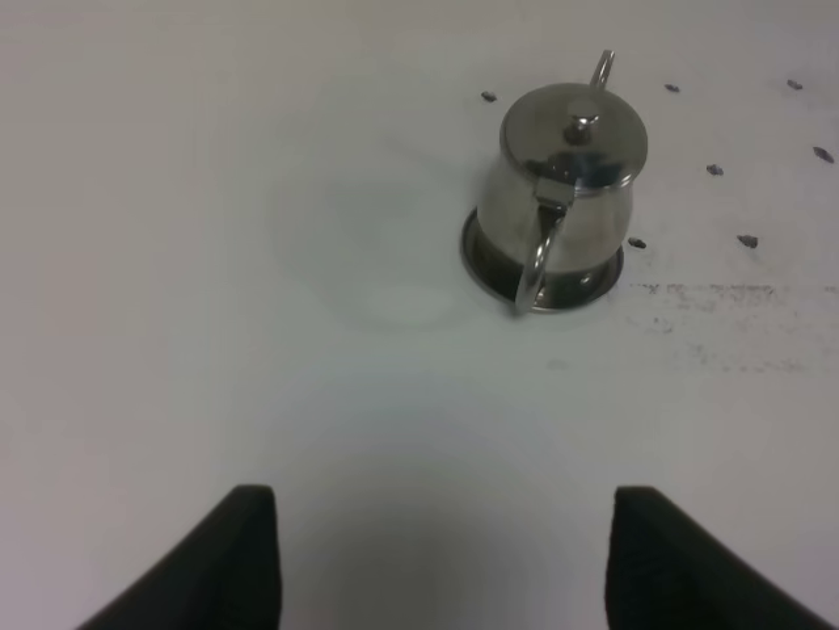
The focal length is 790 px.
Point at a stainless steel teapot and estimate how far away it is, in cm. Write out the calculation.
Pixel: (555, 206)
Edges: (479, 228), (647, 137)
Size in pixels = sqrt((647 - 479)^2 + (228 - 137)^2) = 191 px
Real size: about 9.9 cm
Depth = focal length * real size / size in pixels = 790 * 9.9 / 191 = 40.9 cm
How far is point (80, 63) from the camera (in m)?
0.536
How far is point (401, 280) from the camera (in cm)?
44.6
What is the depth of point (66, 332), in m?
0.413
